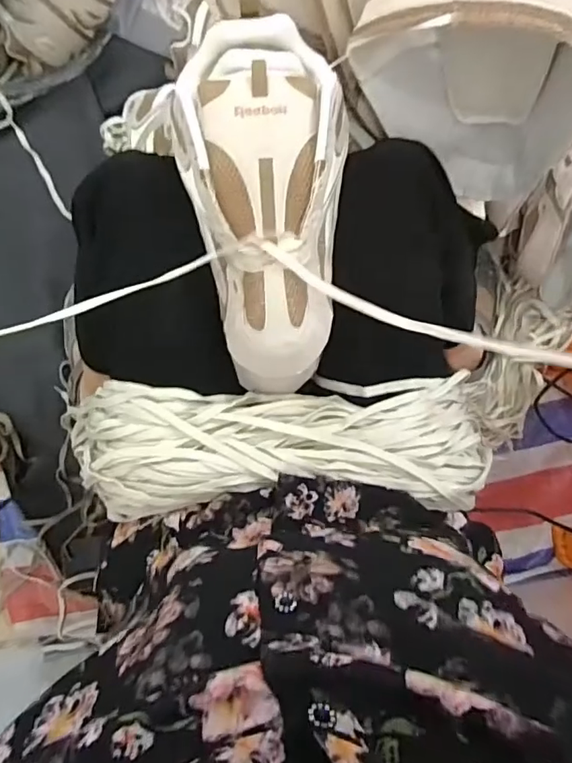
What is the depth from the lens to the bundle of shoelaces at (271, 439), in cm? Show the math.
Edges: (74, 454), (487, 444)
Actual size parallel to the image plane ≈ 36.8 cm
Apparent size = √((487 - 74)² + (454 - 444)²) = 413 px
Focal length ≈ 520 px
Distance = focal length × actual size / apparent size = 520 × 36.8 / 413 = 46.3 cm
